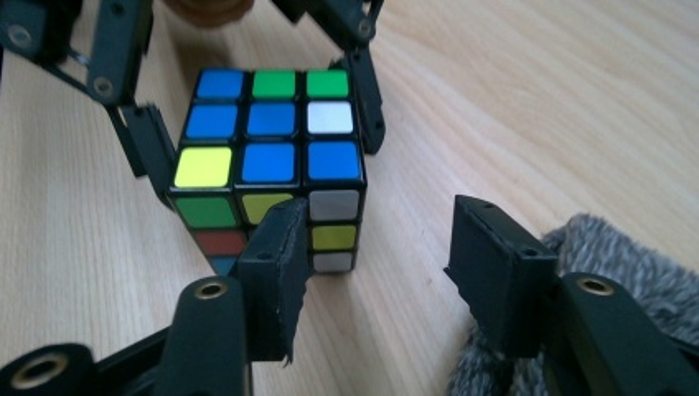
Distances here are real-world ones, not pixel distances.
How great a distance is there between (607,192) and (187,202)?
0.194 m

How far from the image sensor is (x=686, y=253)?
0.533 feet

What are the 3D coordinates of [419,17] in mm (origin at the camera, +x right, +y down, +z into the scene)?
(52, -133, 264)

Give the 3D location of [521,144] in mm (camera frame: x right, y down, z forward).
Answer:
(95, -29, 196)

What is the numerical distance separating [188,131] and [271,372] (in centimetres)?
8.6

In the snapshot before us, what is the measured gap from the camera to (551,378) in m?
0.063

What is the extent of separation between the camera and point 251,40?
0.234 m

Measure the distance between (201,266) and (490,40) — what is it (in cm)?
23.7

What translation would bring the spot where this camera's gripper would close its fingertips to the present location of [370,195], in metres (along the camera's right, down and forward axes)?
(0.001, -0.008, 0.058)

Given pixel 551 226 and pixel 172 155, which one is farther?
pixel 551 226

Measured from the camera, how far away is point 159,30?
0.767ft

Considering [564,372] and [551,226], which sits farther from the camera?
[551,226]

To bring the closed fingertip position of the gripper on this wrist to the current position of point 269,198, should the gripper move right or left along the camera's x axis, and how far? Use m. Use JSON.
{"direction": "left", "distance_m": 0.029}

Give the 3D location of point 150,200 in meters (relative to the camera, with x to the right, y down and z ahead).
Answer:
(-0.089, 0.001, 0.161)

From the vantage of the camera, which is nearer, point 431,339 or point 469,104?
point 431,339

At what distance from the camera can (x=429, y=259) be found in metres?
0.153

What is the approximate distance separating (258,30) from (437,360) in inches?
8.86

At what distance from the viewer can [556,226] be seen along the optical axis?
0.167 metres

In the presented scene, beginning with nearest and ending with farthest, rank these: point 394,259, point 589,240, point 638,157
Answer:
point 589,240 < point 394,259 < point 638,157

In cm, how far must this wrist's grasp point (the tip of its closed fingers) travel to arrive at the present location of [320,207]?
2.5

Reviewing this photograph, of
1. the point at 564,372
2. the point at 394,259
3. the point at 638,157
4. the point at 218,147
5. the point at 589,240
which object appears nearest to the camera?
the point at 564,372

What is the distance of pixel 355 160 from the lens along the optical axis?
9.3 cm

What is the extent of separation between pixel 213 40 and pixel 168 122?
7.7cm

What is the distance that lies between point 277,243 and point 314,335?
7.7cm

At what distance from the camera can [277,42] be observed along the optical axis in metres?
0.235

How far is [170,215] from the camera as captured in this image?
157 mm

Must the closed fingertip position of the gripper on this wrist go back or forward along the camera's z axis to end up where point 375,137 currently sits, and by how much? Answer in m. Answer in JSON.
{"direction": "forward", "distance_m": 0.036}
